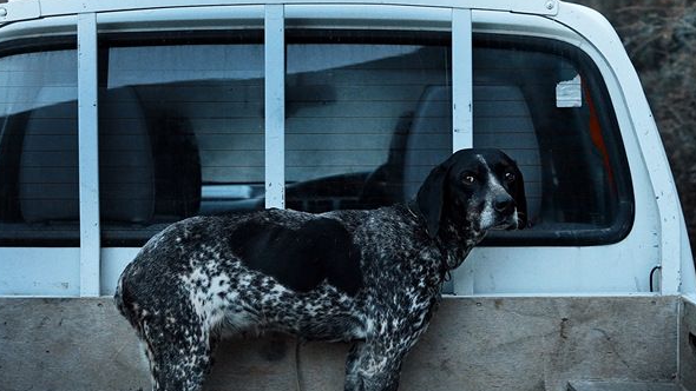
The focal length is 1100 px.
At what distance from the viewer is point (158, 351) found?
3.24 metres

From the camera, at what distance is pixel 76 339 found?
3.41 metres

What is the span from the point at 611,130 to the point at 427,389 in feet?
3.38

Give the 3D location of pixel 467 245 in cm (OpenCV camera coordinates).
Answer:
(37, 15, 344)

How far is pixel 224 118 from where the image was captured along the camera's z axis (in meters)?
3.64

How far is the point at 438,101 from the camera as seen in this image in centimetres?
366

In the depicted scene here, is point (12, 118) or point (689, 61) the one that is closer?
point (12, 118)

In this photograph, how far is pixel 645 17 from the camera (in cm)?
911

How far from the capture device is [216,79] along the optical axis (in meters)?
3.65

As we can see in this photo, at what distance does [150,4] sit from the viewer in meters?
3.56

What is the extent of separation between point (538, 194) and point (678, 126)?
13.6 feet

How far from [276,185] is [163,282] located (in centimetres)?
53

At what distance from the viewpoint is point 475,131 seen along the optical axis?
144 inches

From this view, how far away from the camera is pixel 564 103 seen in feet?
12.0

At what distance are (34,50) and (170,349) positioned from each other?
3.83ft

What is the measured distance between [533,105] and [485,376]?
90 centimetres

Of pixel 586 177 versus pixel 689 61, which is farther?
pixel 689 61

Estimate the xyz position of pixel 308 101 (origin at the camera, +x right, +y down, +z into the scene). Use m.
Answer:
(-0.13, -0.31, 3.63)

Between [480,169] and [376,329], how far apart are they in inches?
22.5

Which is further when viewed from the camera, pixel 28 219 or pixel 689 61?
pixel 689 61

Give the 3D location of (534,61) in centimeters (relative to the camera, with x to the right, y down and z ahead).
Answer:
(61, -44, 368)
